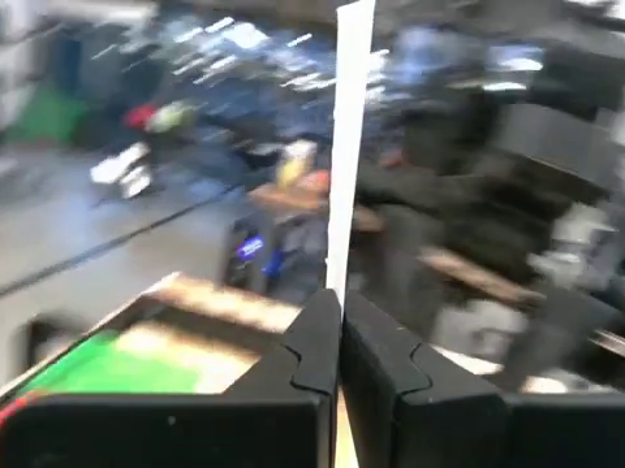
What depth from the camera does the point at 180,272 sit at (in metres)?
2.935

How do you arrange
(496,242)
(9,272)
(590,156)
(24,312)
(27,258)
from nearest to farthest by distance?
(590,156), (496,242), (24,312), (9,272), (27,258)

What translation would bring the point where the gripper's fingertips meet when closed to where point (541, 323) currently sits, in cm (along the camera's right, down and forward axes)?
(10.3, 2.3, 9.4)

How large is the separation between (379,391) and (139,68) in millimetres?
4779

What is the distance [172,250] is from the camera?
3264mm

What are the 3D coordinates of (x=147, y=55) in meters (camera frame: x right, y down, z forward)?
(-1.650, -1.792, 4.161)

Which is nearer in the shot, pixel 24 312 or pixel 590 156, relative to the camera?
pixel 590 156

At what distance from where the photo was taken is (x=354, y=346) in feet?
0.267

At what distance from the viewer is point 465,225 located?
0.745 ft

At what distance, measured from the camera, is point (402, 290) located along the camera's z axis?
208 millimetres

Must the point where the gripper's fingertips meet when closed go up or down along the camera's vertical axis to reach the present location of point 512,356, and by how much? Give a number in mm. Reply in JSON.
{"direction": "down", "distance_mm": 38}

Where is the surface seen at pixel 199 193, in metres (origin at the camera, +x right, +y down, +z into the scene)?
(-1.182, -0.429, 4.388)

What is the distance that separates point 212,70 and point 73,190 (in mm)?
1834

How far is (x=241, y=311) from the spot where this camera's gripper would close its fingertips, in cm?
68.4

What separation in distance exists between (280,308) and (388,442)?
77.0 cm

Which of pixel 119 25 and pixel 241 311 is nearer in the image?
pixel 241 311

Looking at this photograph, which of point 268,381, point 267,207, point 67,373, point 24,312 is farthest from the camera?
point 24,312

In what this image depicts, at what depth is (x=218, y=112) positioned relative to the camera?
424.8 cm

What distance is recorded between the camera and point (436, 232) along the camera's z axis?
22.7cm

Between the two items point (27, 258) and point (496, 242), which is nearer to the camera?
point (496, 242)

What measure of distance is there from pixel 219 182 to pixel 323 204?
8.737ft

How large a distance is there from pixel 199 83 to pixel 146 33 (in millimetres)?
716

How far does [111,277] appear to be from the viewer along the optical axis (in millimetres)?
2632

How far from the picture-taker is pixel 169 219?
12.960 feet

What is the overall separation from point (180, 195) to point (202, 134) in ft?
2.334

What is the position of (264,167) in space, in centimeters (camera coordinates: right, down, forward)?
(-48.7, -68.2, 429.0)

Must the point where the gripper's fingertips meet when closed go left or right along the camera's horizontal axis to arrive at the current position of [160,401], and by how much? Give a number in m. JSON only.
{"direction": "left", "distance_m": 0.019}
